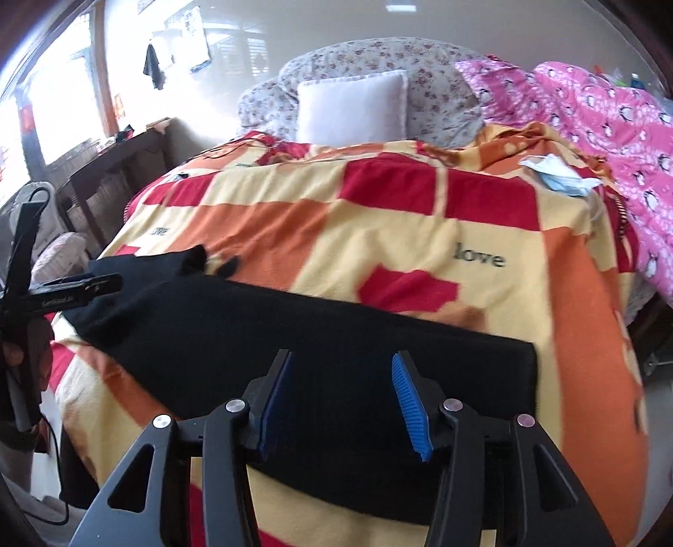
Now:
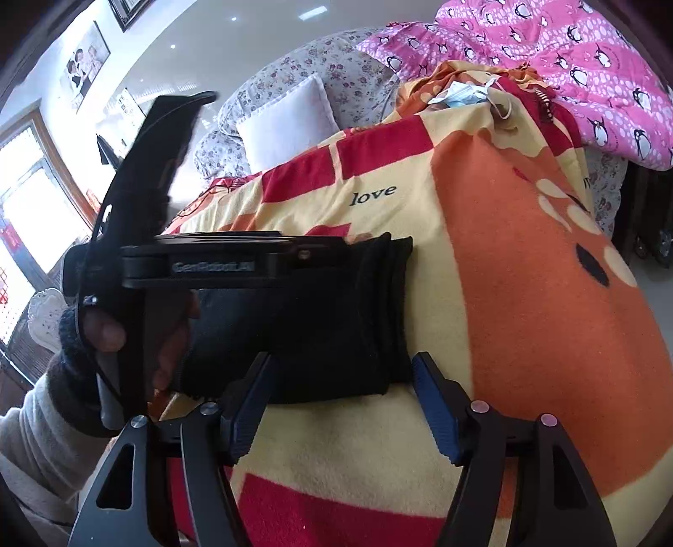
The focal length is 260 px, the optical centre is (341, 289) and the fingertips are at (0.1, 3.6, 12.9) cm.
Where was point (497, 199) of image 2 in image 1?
[594, 324]
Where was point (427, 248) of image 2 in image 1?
[539, 357]
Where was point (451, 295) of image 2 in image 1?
[554, 418]
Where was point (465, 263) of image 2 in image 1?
[567, 387]
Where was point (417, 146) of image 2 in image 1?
[527, 221]
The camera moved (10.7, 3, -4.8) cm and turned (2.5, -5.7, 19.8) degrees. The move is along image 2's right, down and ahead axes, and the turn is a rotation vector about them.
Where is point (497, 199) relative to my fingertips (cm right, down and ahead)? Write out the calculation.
Match in image 1: (594, 324)
Lens distortion: too large to triangulate
Estimated depth ~ 16.1 cm
Right of the camera ~ 11.8 cm
Down from the camera ~ -6.8 cm
From the fingertips = (right, down, depth) - fingertips = (11.8, -6.8, 16.1) - (0.1, 3.6, 12.9) = (11.7, -10.4, 3.2) cm
Between the fingers? no
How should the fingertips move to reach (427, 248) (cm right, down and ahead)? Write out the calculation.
Match in image 1: (539, 357)
Lens distortion: too large to triangulate
Estimated depth ~ 17.6 cm
Right of the camera ~ 6.2 cm
Down from the camera ~ -2.9 cm
From the fingertips = (right, down, depth) - fingertips = (6.2, -2.9, 17.6) - (0.1, 3.6, 12.9) = (6.1, -6.5, 4.7) cm
Between the fingers? no
